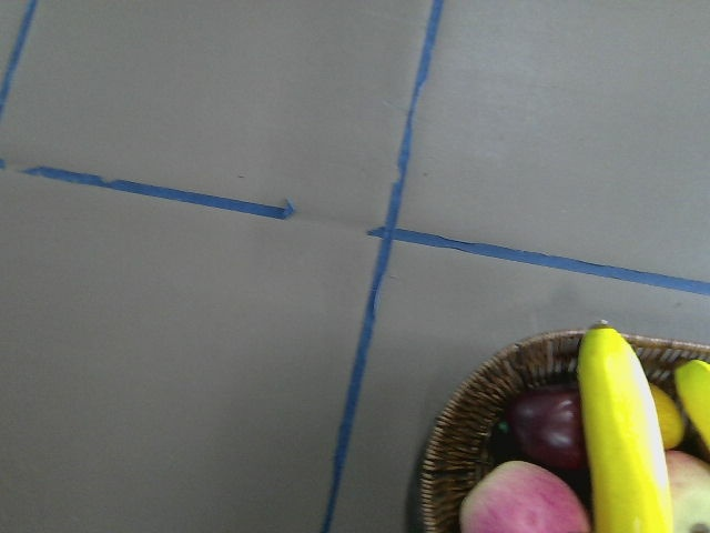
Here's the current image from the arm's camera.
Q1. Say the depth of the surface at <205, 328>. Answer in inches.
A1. 17.5 inches

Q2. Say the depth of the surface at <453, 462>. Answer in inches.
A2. 15.2 inches

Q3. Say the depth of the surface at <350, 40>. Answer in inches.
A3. 18.8 inches

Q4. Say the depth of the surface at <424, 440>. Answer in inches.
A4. 16.3 inches

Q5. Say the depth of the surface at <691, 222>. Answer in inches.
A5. 16.8 inches

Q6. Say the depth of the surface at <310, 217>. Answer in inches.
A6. 17.8 inches

